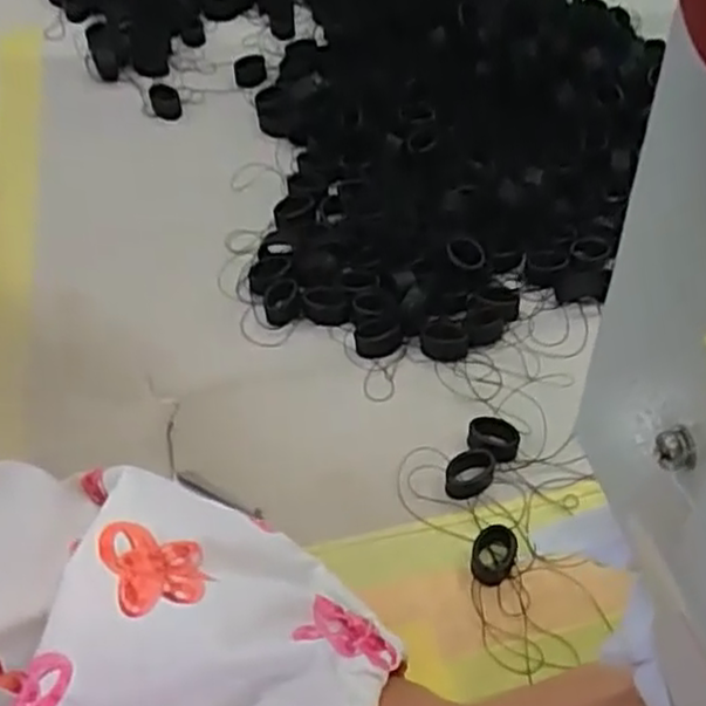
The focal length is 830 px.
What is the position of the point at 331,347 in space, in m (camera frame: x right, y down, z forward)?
(-0.008, -0.001, 0.365)

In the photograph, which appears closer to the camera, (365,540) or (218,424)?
(365,540)

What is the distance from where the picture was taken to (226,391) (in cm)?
34.9

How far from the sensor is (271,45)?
0.528 metres

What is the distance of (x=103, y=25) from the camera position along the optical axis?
541 millimetres

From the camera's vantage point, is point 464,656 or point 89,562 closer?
point 89,562

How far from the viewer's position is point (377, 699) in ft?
0.663

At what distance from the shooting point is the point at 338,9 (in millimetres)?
601

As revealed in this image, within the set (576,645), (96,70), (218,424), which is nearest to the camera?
(576,645)

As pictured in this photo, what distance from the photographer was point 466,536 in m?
0.297

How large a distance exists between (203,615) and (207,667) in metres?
0.013

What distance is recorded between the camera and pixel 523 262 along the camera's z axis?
1.321 feet

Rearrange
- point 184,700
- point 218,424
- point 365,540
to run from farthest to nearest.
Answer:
point 218,424 > point 365,540 > point 184,700

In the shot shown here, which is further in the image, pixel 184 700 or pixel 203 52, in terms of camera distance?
pixel 203 52

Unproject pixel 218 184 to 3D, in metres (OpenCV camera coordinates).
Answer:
(-0.066, -0.083, 0.450)

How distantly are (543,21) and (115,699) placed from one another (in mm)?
433

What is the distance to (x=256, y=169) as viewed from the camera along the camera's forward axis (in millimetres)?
440

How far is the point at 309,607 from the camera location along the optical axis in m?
0.221

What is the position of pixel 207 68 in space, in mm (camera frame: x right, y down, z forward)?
(-80, -161, 525)

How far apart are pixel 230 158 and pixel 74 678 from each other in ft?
1.034

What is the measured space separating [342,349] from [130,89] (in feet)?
0.752

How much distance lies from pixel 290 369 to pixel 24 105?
25.1 cm
